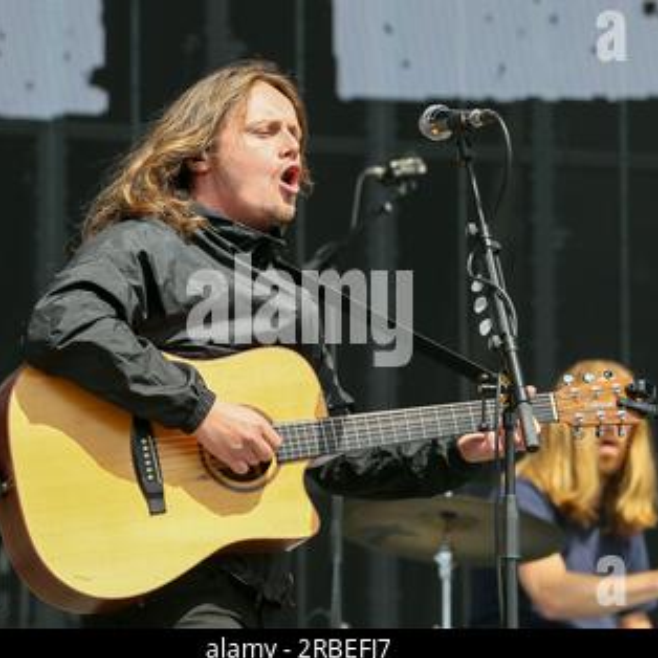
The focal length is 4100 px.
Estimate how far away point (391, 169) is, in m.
14.266
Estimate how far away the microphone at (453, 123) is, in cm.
928.1
